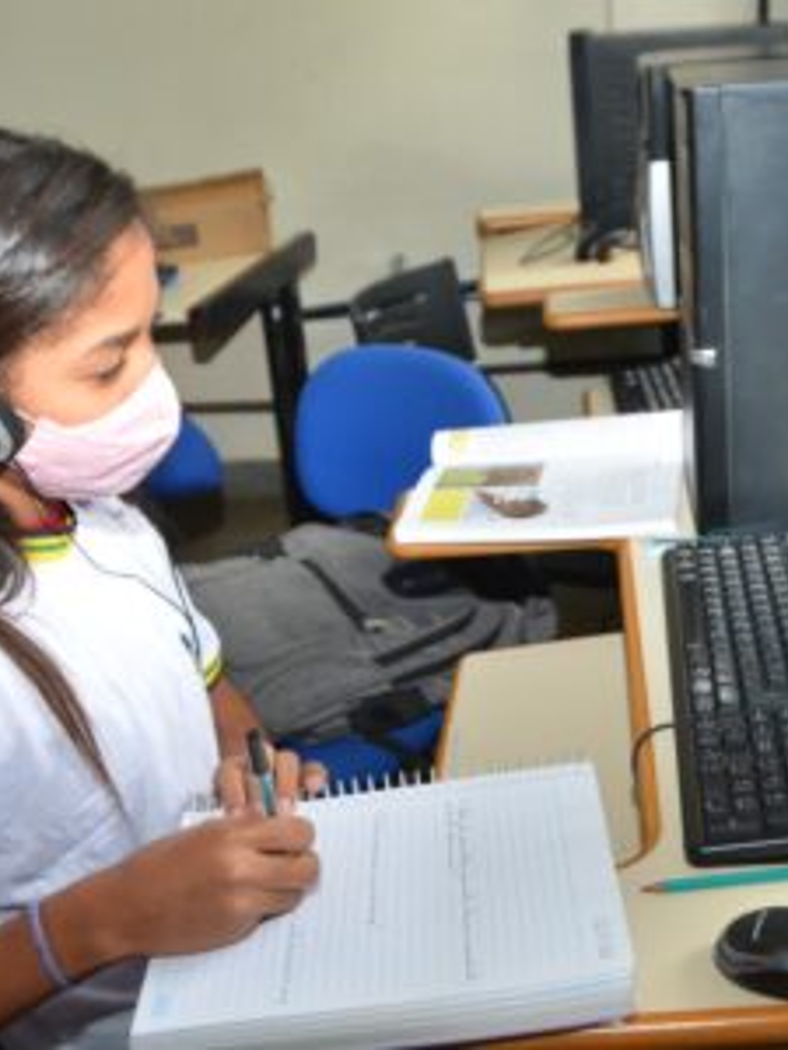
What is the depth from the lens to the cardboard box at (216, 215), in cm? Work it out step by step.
Edges: (154, 229), (272, 208)
Physical size across the view ≈ 32.5 cm
Size in pixels = √((272 - 154)² + (229 - 208)²) = 120 px
Focal length ≈ 1290 px
Distance = focal length × physical size / size in pixels = 1290 × 32.5 / 120 = 349.4 cm
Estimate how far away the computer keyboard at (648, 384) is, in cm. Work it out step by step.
Edges: (609, 389), (687, 382)
Physical size across the view ≈ 12.8 cm
Size in pixels = √((687 - 609)² + (389 - 382)²) = 78 px
Distance = focal length × physical size / size in pixels = 1290 × 12.8 / 78 = 211.7 cm
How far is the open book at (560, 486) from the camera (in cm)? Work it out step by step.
Edges: (406, 493), (687, 482)
Physical size across the view ≈ 34.3 cm
Size in pixels = √((687 - 406)² + (493 - 482)²) = 281 px
Distance = focal length × physical size / size in pixels = 1290 × 34.3 / 281 = 157.5 cm
